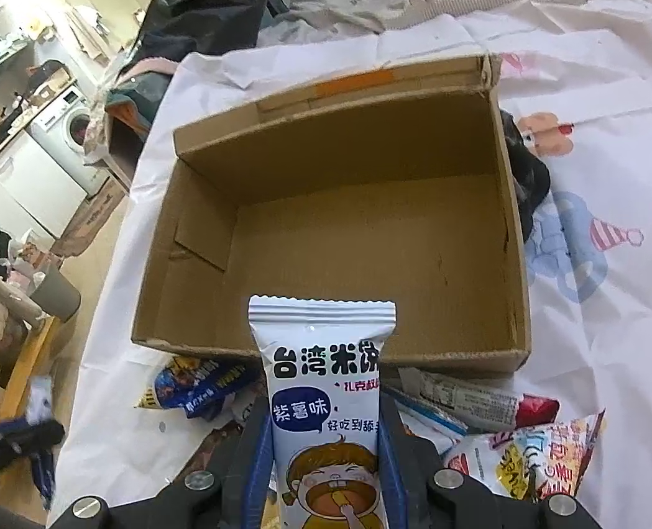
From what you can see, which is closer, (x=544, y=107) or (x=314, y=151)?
(x=314, y=151)

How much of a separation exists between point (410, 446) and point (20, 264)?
2.432 m

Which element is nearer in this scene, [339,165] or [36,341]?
[339,165]

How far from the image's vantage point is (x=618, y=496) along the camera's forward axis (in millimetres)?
148

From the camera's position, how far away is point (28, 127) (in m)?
1.975

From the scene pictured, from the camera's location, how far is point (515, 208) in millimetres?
192

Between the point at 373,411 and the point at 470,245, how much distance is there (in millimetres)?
228

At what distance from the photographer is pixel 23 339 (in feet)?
4.362

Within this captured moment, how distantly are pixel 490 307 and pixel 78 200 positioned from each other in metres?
2.940

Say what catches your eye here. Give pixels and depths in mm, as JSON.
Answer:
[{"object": "rice cake", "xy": [325, 433], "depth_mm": 98}, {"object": "empty box", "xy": [339, 247], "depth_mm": 344}]

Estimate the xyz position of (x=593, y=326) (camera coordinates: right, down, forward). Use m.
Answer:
(0.195, 0.039, 0.227)

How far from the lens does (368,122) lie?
0.279 m

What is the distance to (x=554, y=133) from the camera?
366 millimetres

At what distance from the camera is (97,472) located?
306 mm

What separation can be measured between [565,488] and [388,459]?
0.124 m

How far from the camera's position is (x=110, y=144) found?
61.2 centimetres

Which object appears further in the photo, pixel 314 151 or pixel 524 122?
pixel 524 122

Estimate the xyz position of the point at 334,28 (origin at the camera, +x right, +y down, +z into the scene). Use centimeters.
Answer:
(2.3, -61.3, 85.7)
